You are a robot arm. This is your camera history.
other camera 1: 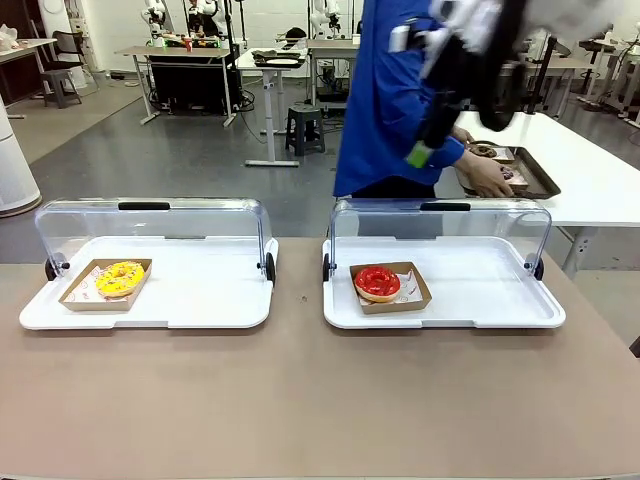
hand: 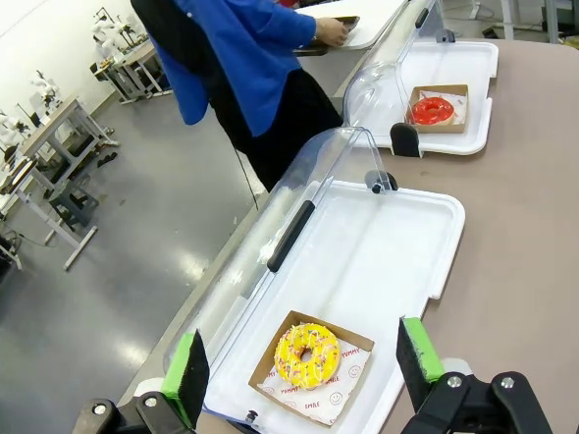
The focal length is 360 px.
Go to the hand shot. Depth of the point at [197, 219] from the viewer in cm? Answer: 238.2
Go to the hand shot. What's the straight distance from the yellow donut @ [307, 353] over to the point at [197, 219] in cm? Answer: 202.9
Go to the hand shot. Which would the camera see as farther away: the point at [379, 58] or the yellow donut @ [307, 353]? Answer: point at [379, 58]
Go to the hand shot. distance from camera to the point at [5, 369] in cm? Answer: 219.1
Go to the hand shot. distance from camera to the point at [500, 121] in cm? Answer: 62.5
